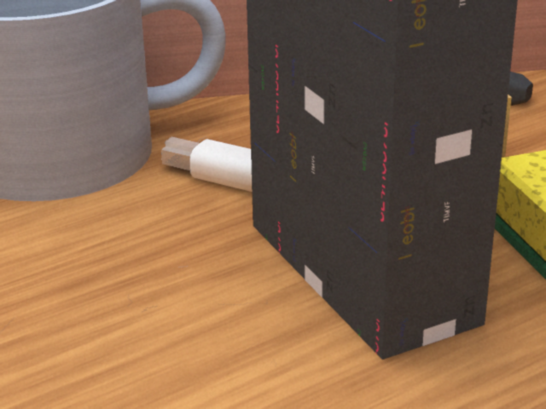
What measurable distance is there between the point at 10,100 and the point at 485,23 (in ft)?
0.631

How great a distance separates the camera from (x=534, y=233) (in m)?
0.373

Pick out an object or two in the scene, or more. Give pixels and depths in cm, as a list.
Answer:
- plug [211, 161]: 43.0 cm

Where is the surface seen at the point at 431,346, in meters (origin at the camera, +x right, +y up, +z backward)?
(0.050, -0.045, -0.341)

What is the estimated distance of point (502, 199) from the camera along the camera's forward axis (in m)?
0.392

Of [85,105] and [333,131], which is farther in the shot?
[85,105]

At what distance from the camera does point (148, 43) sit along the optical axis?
1.618ft

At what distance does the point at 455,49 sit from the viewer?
29.3cm

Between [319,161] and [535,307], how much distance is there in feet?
0.291

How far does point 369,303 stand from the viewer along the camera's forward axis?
0.333 m

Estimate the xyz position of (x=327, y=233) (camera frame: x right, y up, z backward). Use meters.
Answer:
(0.017, -0.009, -0.349)

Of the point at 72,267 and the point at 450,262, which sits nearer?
the point at 450,262

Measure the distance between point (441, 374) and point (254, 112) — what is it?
0.113 metres

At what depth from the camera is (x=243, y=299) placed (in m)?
0.366

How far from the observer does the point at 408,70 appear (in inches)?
11.36

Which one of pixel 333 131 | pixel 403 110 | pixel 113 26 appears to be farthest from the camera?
pixel 113 26

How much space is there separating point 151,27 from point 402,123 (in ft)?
0.728

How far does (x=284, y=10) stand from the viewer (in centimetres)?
33.8
